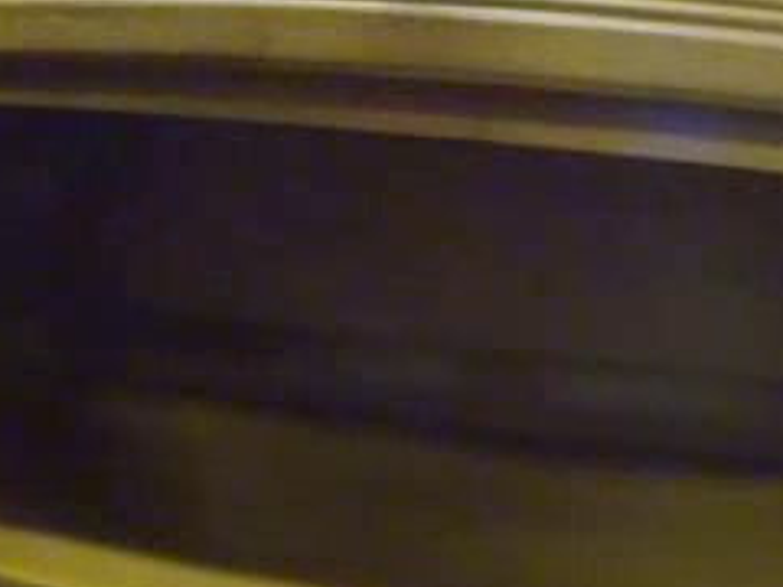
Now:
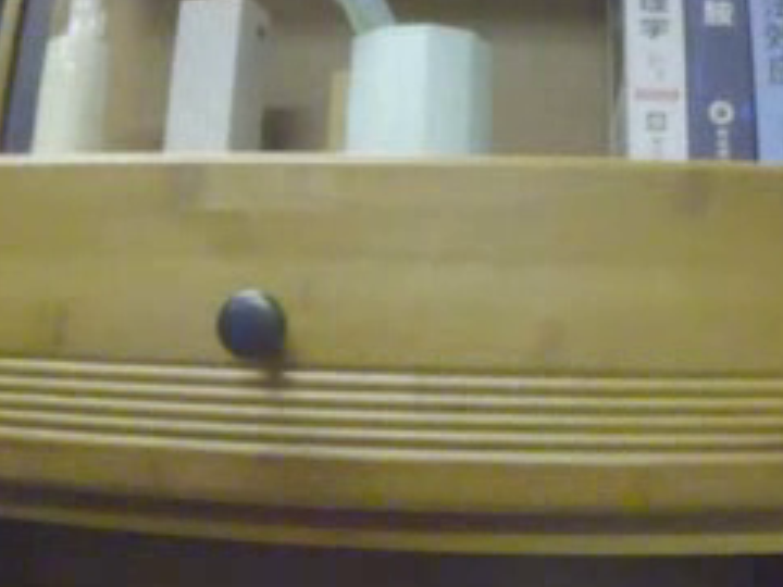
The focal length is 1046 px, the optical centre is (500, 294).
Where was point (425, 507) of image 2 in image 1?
[580, 85]
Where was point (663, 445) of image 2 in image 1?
out of view
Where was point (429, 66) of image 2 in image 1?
out of view
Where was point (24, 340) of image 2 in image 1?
out of view
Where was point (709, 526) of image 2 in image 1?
out of view
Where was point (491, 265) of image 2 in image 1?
out of view
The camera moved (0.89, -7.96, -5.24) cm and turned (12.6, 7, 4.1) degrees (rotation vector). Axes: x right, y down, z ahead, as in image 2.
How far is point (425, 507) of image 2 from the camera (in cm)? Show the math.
In image 1: (580, 85)
Lens distortion: too large to triangulate
Depth by eye ≈ 32.8 cm
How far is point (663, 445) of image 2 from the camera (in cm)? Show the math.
In image 1: out of view, so can't triangulate
Depth by eye ≈ 33.1 cm
